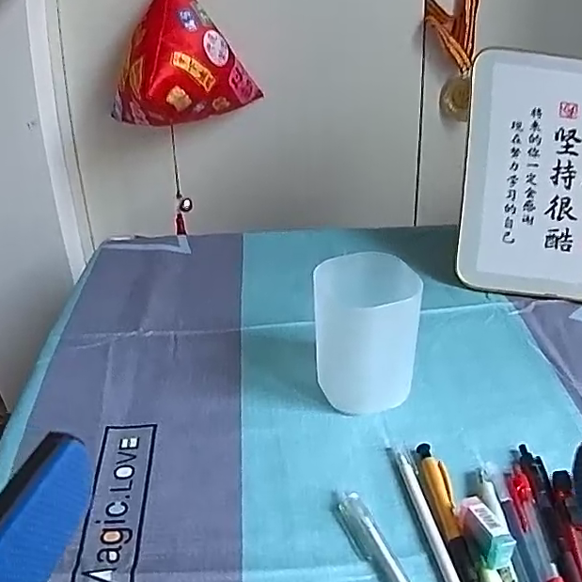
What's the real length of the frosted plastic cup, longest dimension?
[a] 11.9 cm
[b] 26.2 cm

[a] 11.9 cm

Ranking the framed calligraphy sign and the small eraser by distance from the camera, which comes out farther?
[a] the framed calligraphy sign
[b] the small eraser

[a] the framed calligraphy sign

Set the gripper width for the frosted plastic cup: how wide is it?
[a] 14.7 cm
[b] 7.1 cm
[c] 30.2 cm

[b] 7.1 cm

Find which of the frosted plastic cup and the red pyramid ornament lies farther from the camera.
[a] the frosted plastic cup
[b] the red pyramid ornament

[b] the red pyramid ornament

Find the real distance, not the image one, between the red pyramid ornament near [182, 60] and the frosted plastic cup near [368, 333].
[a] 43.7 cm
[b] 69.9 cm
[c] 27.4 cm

[a] 43.7 cm

